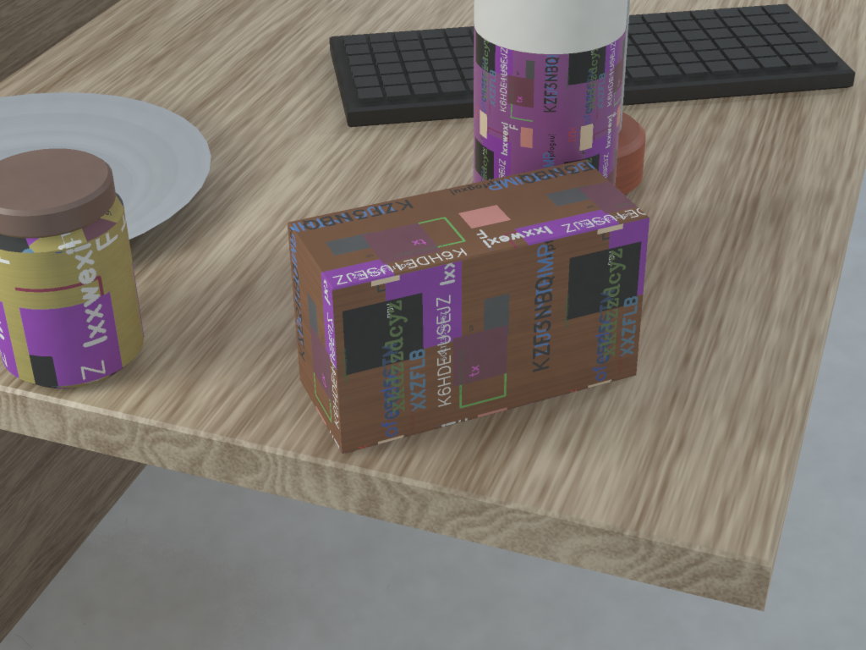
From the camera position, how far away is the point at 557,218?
65.5 cm

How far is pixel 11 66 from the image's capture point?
1.289 metres

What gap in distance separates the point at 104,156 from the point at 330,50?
0.217 meters

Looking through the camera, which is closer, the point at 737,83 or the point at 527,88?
the point at 527,88

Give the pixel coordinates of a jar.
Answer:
(65, 271)

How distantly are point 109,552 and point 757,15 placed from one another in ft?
3.032

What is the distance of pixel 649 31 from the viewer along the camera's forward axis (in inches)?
40.75

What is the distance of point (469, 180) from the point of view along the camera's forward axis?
883 mm

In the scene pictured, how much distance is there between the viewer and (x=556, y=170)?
2.279ft

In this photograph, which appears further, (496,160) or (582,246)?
(496,160)

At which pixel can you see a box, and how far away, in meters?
(467,301), 0.640 meters

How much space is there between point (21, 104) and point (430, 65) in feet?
0.929

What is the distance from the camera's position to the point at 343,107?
3.167 feet

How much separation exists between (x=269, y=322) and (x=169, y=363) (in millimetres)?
61

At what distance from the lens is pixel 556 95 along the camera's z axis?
2.242 feet

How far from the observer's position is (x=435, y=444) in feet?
2.181

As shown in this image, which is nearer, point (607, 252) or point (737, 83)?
point (607, 252)

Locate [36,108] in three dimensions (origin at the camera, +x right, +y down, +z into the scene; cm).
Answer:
(-26.7, -14.5, 94.3)

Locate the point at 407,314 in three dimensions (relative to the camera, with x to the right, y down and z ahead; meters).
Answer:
(-0.012, -0.005, 0.630)
